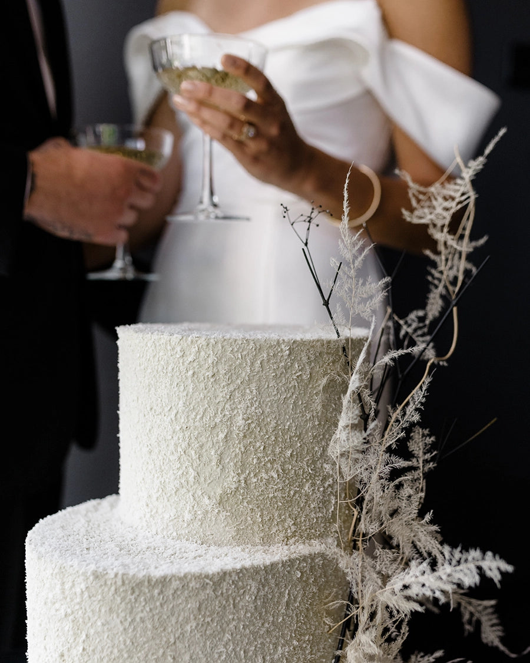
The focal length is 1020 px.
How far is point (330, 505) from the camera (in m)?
0.68
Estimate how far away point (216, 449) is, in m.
0.66
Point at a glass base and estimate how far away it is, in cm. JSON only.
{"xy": [205, 215], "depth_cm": 86.1}
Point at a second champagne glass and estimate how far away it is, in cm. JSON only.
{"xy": [207, 69], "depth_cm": 80.3}
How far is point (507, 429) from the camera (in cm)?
103.5
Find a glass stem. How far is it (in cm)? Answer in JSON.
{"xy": [207, 175], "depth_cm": 88.0}
